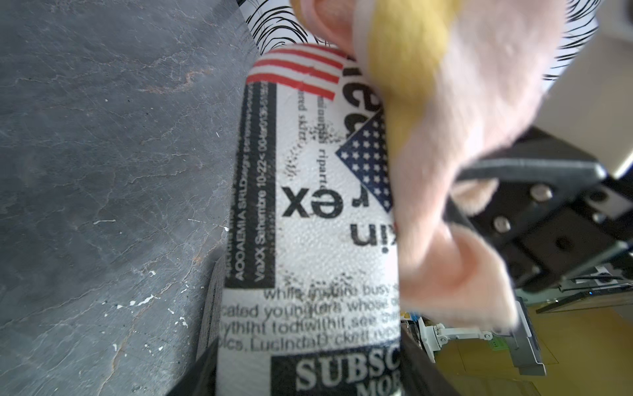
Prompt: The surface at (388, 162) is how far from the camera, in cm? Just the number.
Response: 8.0

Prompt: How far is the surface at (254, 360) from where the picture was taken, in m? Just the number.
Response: 0.062

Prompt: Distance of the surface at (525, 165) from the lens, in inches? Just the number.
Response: 3.7

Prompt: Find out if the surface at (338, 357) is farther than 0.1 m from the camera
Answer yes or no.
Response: no

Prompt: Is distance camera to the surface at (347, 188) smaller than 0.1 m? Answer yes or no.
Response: yes

